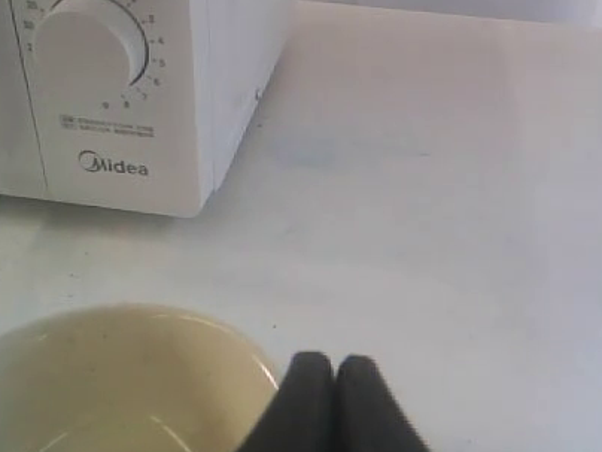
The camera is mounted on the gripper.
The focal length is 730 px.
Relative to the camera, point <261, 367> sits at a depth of 267mm.
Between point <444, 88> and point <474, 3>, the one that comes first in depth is point <444, 88>.
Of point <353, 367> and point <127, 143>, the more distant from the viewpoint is point <127, 143>.
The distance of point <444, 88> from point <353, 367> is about 492mm.
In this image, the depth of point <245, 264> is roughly 395mm.
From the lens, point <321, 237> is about 415mm away.
